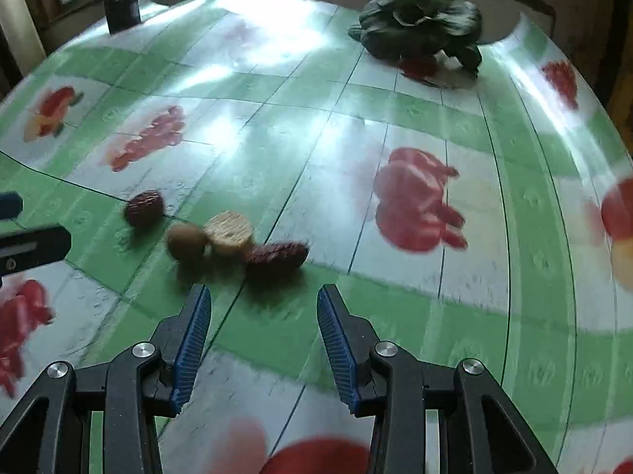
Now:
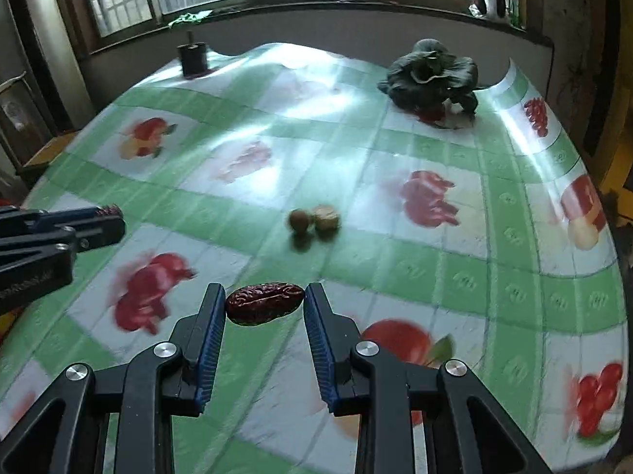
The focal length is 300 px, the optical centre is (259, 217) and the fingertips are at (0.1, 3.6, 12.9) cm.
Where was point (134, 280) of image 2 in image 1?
[0, 316]
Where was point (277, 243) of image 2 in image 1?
[155, 278]
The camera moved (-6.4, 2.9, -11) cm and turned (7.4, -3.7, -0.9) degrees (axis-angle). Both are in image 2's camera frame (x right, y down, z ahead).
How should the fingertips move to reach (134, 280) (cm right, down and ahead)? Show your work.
Same point in image 1: (0, 316)
Lens distortion: too large to triangulate
Depth: about 26.2 cm
Right of the camera: about -11.8 cm
Down from the camera: about 6.0 cm
Offset = (right, down, depth) - fingertips = (-11.8, 6.0, 26.2) - (0.1, 3.6, 12.9) = (-11.9, 2.4, 13.3) cm
Would the fingertips close on that exact spot? no
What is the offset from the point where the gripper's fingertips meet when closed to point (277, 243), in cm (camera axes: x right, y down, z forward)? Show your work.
Same point in image 1: (155, 278)
Lens distortion: small
Without the rotation = (155, 278) rotated by (-7.4, 3.7, 0.9) degrees = (172, 316)
Shift in x = 172 - 277 = -105 px
Pixels from centre = 172 - 259 = -87 px
Depth = (focal length * move right - pixels from centre * move ahead) / shift = (300 * (-6.4) - (-87) * (-11)) / (-105) = (-1920 - 957) / (-105) = -2877 / (-105) = 27.4 cm
Right of the camera = (x - centre x) * depth / focal length = (277 - 259) * 27.4 / 300 = 1.6 cm
Down from the camera = (y - centre y) * depth / focal length = (243 - 217) * 27.4 / 300 = 2.4 cm
Offset = (right, down, depth) - fingertips = (1.6, 2.4, 27.4) - (0.1, 3.6, 12.9) = (1.5, -1.2, 14.5) cm
Would the fingertips close on that exact spot? no
